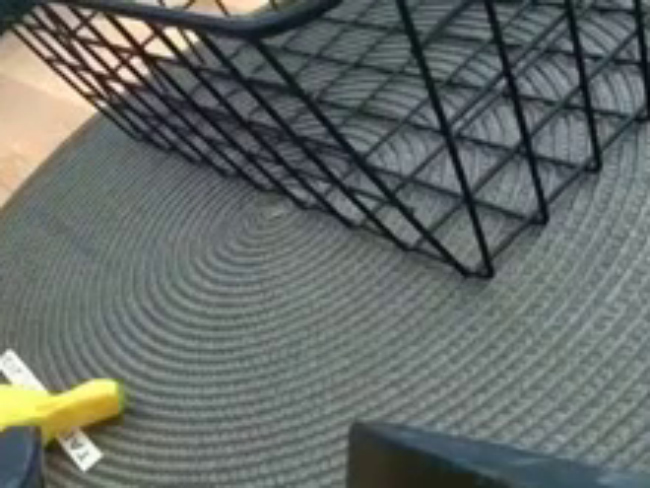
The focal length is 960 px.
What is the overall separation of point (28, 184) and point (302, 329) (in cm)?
24.1

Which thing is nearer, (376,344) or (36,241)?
(376,344)

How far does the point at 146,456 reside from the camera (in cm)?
32.6

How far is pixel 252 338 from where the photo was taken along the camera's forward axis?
13.79 inches

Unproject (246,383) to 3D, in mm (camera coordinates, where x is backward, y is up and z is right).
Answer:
(-335, -49, -28)

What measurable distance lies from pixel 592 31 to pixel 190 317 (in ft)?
0.62

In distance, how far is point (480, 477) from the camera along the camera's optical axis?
8.2 cm

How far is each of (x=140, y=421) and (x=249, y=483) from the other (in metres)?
0.06

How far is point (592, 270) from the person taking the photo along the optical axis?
1.033ft

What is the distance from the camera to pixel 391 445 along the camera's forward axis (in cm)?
9.5

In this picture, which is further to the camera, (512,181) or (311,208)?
(311,208)

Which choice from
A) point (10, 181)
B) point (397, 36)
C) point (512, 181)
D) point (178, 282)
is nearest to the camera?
point (512, 181)

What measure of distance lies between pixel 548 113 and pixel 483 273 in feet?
0.25

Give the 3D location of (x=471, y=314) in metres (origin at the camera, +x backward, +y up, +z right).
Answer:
(-0.320, -0.023, 0.044)

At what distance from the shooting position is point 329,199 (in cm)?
39.3

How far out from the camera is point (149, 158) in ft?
1.57

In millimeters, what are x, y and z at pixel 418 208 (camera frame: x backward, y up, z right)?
(-367, 12, 32)

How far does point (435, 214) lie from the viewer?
14.19 inches

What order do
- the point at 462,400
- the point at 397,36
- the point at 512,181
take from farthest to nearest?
the point at 397,36 > the point at 512,181 > the point at 462,400

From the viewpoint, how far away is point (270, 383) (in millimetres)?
331

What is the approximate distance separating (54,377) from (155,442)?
0.07 meters
